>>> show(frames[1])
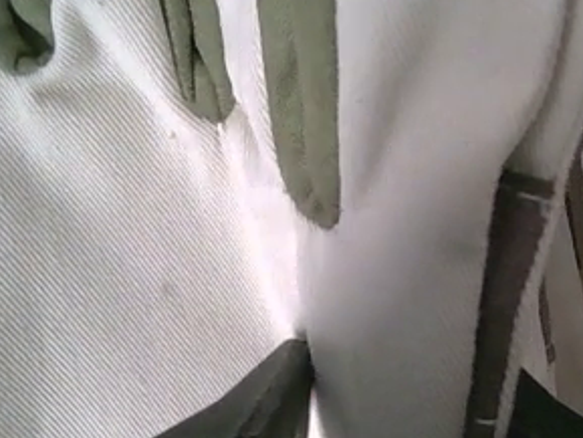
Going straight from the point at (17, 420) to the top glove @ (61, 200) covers 5.3 cm.
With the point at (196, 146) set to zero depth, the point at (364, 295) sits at -6.8 cm.
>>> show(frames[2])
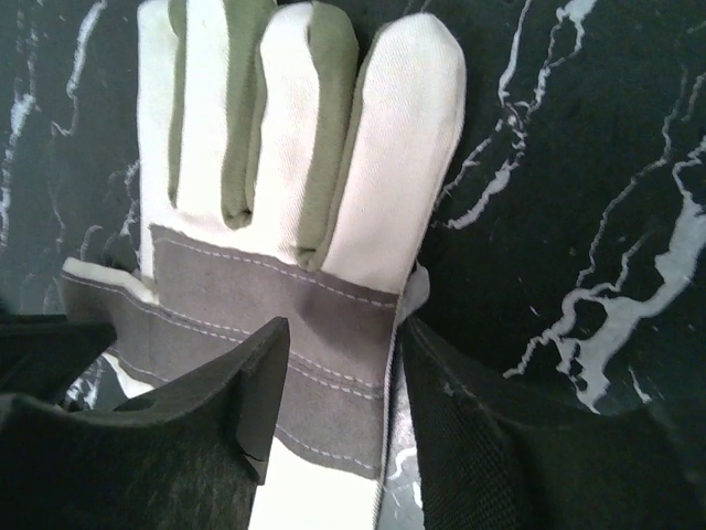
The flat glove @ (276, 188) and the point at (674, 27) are 12.9 cm apart.
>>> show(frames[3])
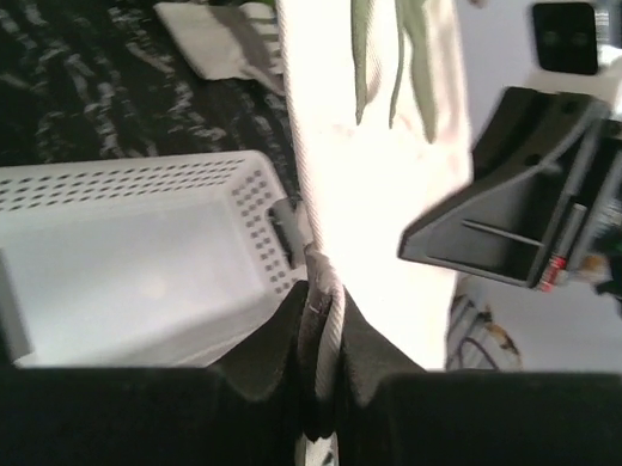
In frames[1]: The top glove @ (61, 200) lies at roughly 18.5 cm from the camera.
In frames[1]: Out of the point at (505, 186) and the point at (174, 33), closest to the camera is the point at (505, 186).
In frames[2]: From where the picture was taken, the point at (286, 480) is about 19.8 cm away.
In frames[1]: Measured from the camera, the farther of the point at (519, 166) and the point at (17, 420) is the point at (17, 420).
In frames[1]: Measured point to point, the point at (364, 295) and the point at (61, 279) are 10.1 cm apart.
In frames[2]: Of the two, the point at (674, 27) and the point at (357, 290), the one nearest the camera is the point at (674, 27).
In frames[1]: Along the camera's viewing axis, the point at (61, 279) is 18.8 cm out.
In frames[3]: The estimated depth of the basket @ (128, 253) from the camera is 48.8 cm.
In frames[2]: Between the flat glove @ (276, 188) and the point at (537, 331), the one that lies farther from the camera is the flat glove @ (276, 188).
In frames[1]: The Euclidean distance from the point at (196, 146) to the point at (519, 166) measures 9.5 cm.
